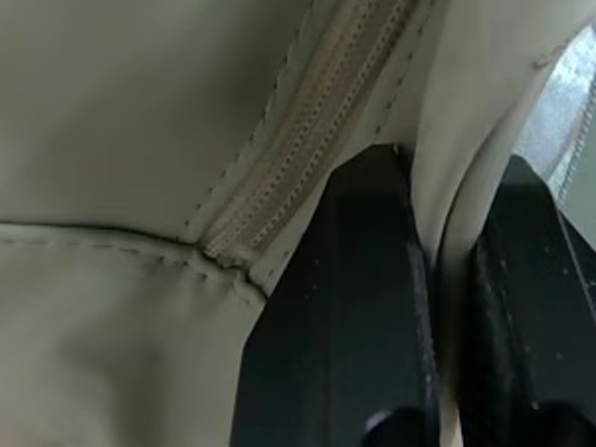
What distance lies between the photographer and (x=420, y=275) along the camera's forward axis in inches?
2.58

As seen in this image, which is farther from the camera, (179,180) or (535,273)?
(179,180)

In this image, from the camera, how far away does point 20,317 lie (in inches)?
4.77

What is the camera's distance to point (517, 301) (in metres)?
0.064

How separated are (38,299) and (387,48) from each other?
64 millimetres

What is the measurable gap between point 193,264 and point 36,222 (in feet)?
0.072

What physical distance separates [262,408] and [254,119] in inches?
1.81

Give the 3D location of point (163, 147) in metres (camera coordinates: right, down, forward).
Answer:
(-0.017, -0.010, 0.102)

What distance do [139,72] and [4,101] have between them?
17 millimetres

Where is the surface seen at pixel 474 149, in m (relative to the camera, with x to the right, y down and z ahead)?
(0.015, -0.006, 0.067)

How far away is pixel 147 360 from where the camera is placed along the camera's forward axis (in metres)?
0.125

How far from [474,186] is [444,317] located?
1.4 centimetres

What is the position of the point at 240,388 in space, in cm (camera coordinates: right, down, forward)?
(-0.4, 1.3, 6.4)

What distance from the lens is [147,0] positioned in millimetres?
88

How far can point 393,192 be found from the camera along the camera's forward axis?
7.3 centimetres

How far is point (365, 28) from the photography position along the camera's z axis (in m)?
0.088

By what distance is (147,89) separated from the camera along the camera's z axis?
0.320 feet

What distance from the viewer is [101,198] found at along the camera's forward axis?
10.6 cm

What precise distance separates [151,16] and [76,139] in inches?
0.80
